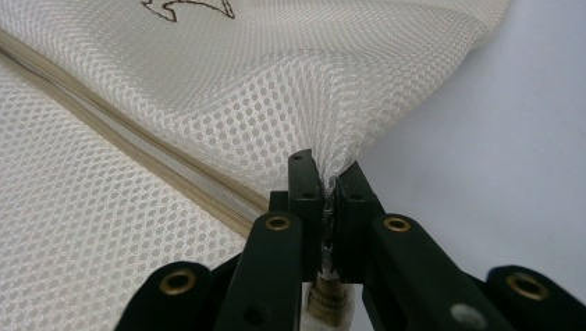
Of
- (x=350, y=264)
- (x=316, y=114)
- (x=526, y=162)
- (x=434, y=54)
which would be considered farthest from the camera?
(x=526, y=162)

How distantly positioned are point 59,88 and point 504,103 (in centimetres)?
28.8

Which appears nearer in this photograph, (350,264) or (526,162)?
(350,264)

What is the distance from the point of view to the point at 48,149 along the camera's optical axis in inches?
6.32

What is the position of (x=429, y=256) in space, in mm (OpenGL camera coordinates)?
(27, -18, -59)

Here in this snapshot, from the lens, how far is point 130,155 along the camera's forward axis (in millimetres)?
150

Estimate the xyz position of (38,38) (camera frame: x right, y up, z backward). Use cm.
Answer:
(-14.6, 7.3, -17.3)

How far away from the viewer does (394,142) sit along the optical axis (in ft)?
0.680

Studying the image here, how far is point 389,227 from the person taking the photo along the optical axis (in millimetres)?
69

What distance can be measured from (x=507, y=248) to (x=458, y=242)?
0.086ft

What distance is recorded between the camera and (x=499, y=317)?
0.046m

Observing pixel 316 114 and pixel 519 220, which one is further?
pixel 519 220

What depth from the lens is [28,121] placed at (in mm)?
169

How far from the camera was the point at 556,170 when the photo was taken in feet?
0.618

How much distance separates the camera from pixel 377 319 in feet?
0.221

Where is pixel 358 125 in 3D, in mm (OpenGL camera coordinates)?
(21, 12, -95)

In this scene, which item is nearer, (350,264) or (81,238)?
(350,264)

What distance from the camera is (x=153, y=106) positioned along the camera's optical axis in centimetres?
13.1

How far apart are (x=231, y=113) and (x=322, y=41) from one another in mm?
115

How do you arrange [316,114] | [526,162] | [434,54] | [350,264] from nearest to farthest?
[350,264], [316,114], [434,54], [526,162]

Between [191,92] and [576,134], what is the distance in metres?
0.243

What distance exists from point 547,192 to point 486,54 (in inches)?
4.48

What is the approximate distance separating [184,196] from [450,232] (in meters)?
0.150
